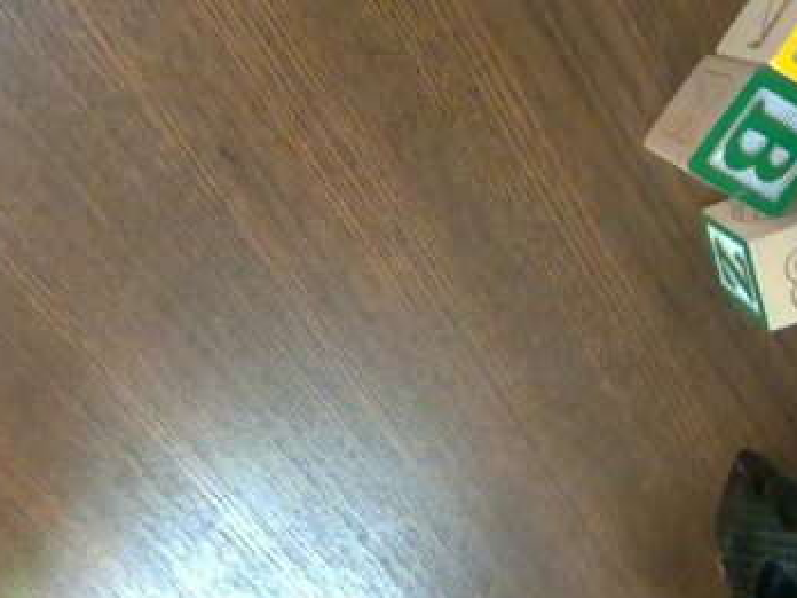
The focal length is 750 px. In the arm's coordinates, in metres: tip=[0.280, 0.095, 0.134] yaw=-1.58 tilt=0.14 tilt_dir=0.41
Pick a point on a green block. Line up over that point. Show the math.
Green block: pixel (777, 134)
Where the gripper would land: (332, 209)
Offset right in the picture ~ 0.113 m
Offset up in the picture ~ 0.032 m
Picture right, in the arm's axes = (cos(yaw), sin(yaw)) = (cos(-1.58), sin(-1.58)) = (-0.009, -1.000)
Picture up, in the arm's axes = (-sin(yaw), cos(yaw)) = (1.000, -0.009)
Move = offset right * picture right + offset up * picture up = 0.113 * (-0.009, -1.000) + 0.032 * (1.000, -0.009) = (0.031, -0.113) m
Target = tip + move = (0.280, 0.095) + (0.031, -0.113) = (0.311, -0.018) m
Distance to move = sqrt(0.031**2 + (-0.113)**2) = 0.117 m
Lined up to begin with (within 0.02 m)? 0.117 >= 0.02, so no
